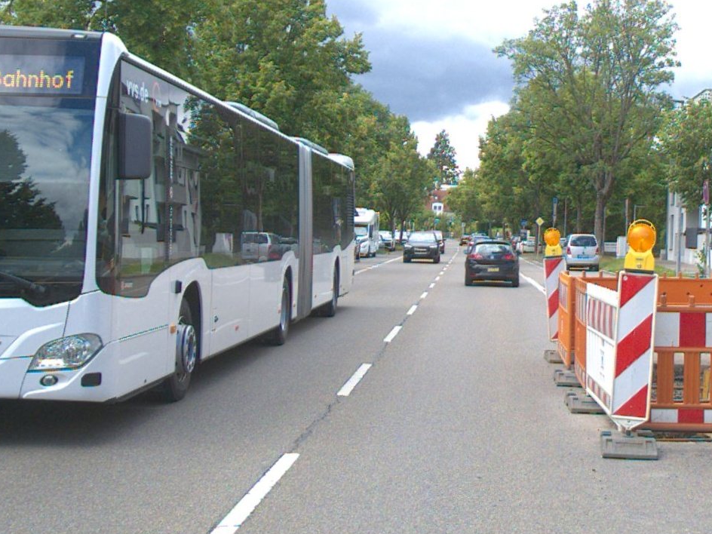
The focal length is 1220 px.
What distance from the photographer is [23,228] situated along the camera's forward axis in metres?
11.9

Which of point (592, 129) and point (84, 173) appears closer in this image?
point (84, 173)

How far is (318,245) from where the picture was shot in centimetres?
2019

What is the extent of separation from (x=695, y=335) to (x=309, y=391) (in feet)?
15.1

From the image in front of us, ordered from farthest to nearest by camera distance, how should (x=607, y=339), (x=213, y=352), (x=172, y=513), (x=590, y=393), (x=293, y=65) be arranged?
(x=293, y=65) → (x=213, y=352) → (x=590, y=393) → (x=607, y=339) → (x=172, y=513)

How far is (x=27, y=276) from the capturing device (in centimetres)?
956

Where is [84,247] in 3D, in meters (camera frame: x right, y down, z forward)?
(-2.12, -0.15, 9.78)

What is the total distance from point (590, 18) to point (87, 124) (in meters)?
60.3

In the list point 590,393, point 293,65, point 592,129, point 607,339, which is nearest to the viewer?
point 607,339

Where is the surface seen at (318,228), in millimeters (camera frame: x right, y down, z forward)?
(-615, -607, 20294)

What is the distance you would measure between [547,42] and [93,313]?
59234mm

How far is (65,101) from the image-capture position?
9735 mm

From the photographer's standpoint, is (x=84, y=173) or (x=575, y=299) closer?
(x=84, y=173)

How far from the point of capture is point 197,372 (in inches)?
473

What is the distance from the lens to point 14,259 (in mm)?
10153

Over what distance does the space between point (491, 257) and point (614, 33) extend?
32.2 metres

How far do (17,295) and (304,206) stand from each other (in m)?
9.52

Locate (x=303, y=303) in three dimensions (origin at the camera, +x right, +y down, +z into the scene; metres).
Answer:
(-0.78, 0.53, 18.58)

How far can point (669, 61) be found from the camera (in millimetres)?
66758

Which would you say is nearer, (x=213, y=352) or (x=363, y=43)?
(x=213, y=352)

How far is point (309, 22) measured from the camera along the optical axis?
51.6 m

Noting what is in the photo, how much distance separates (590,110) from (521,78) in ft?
14.3

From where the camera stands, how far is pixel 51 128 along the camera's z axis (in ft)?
32.0
